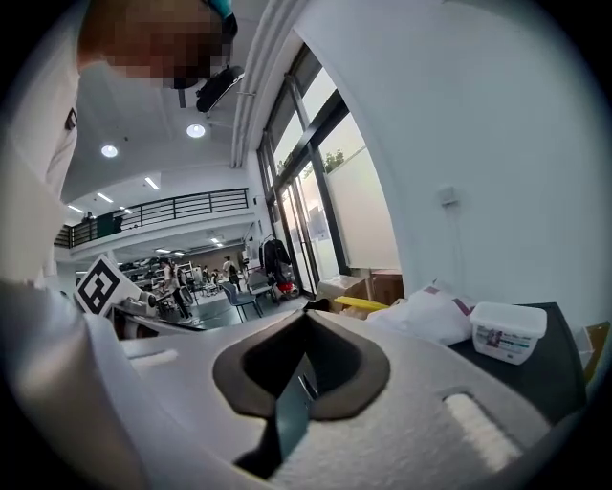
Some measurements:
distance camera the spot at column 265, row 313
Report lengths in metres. Around 2.33 metres
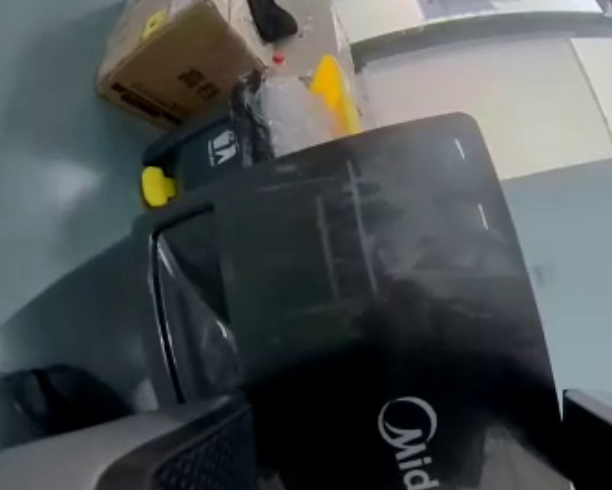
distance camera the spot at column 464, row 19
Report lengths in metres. Around 1.05 metres
